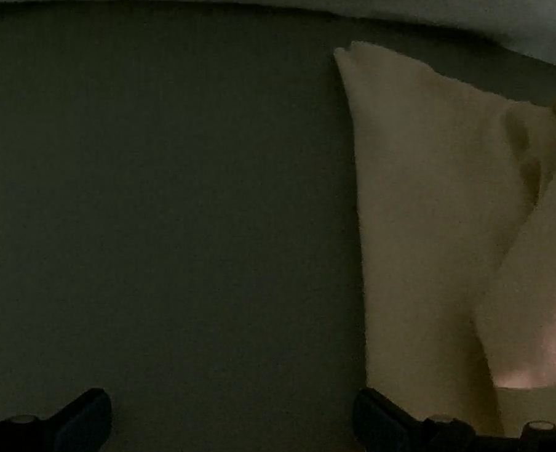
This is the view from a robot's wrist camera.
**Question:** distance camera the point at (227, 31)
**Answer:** 28.9 cm.

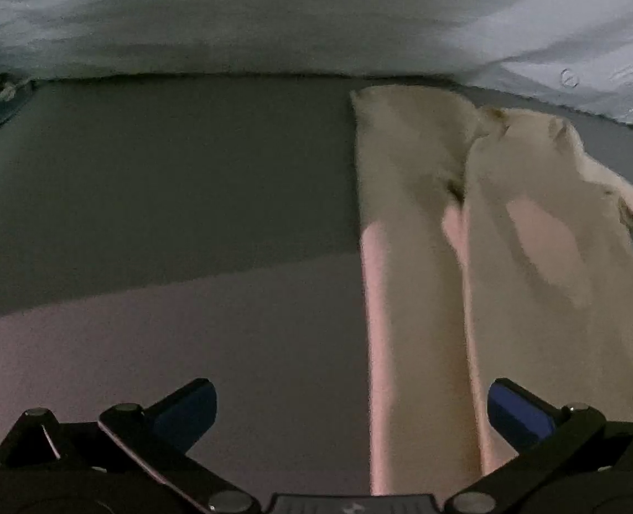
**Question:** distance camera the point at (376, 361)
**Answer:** 24.7 cm.

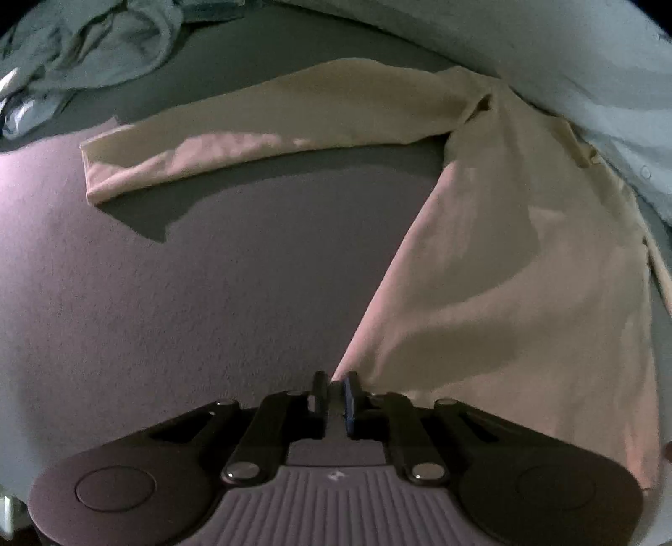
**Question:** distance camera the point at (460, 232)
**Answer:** 18.9 cm.

